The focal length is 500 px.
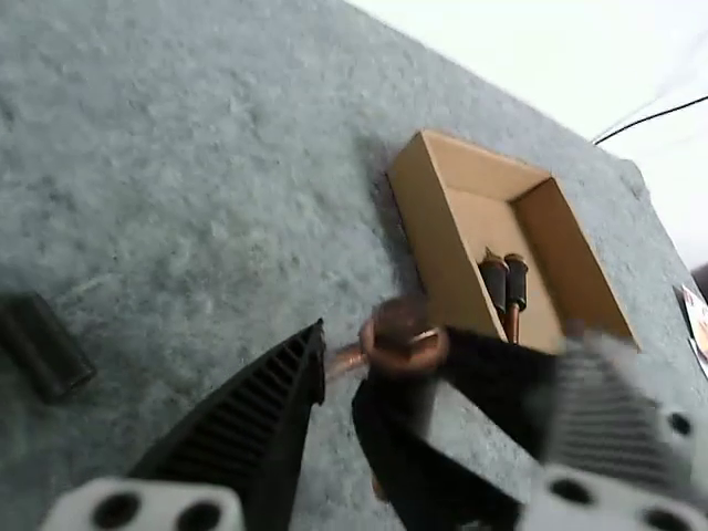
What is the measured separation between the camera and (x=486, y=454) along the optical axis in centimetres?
25.7

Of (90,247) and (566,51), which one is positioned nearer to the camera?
(90,247)

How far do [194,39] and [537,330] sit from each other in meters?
0.28

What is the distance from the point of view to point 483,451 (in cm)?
25.6

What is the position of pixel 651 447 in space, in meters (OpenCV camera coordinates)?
(0.053, 0.032, 0.089)

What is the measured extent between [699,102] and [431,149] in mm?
509

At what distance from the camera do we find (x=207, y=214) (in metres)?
0.23

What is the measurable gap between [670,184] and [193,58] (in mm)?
758

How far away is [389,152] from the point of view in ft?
1.15

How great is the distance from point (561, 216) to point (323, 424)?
270mm

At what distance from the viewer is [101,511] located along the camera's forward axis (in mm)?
70

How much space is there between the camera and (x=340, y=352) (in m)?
0.23

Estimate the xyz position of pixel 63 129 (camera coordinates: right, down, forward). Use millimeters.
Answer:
(-123, -58, 212)

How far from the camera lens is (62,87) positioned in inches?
8.80

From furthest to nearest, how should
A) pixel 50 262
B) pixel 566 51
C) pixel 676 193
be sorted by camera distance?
pixel 676 193, pixel 566 51, pixel 50 262

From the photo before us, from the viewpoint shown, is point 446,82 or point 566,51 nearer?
point 446,82

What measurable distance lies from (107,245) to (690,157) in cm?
79.2

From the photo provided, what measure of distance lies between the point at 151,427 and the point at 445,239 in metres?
0.18

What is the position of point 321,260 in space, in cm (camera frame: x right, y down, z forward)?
(-1.7, -0.4, 25.8)

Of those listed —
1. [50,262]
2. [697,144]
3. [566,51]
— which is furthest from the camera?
[697,144]

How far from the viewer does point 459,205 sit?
36.5cm

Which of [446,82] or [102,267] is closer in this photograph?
[102,267]

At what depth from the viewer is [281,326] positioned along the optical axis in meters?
0.22
